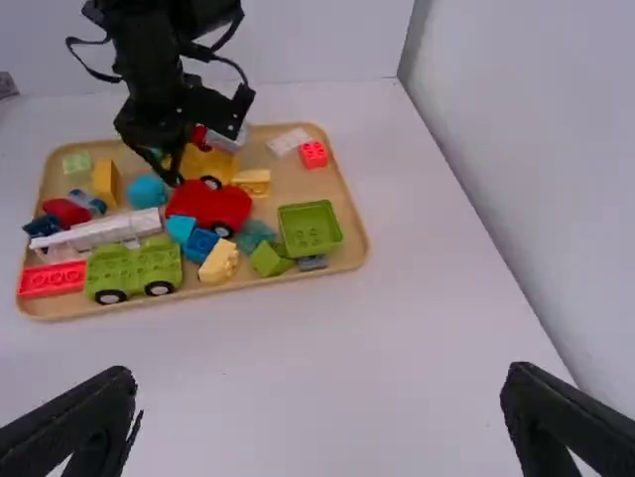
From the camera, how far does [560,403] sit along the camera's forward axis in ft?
0.24

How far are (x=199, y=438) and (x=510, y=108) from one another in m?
0.50

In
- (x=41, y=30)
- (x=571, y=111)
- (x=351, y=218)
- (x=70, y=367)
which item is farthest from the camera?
(x=41, y=30)

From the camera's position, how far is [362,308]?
0.43 m

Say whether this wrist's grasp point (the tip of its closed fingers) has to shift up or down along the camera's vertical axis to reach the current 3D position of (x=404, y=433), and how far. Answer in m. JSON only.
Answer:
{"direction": "down", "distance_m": 0.140}

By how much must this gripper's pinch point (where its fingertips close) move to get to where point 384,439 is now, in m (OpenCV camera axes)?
(0.059, 0.143, 0.256)

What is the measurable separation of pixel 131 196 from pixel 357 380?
1.084 ft

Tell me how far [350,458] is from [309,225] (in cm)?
23.6

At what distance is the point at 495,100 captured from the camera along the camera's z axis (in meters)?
0.50

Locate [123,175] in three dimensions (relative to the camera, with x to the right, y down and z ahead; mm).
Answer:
(-258, -90, 512)

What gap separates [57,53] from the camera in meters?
0.56

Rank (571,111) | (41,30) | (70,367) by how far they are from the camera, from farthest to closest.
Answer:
(41,30)
(571,111)
(70,367)

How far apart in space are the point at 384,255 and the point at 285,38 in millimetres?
394

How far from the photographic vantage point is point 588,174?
0.38 meters

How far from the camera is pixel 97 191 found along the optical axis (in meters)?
0.46

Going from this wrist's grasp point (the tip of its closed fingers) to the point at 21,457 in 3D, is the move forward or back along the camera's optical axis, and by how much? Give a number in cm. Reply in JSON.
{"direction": "back", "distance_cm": 3.4}

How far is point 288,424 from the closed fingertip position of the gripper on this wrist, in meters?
0.29

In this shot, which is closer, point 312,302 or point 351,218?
point 312,302

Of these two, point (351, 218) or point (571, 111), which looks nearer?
point (571, 111)

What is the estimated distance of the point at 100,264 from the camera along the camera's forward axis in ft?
1.33

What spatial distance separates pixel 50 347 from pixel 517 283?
0.51 m

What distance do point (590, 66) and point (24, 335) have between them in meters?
0.61

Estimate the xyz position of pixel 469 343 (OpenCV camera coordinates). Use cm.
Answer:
(16.2, 10.7, 41.5)

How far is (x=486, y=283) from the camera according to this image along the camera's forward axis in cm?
46.3

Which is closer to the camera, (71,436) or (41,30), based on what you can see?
(71,436)

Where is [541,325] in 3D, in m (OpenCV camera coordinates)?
(0.267, 0.099, 0.464)

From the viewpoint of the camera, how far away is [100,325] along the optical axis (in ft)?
1.28
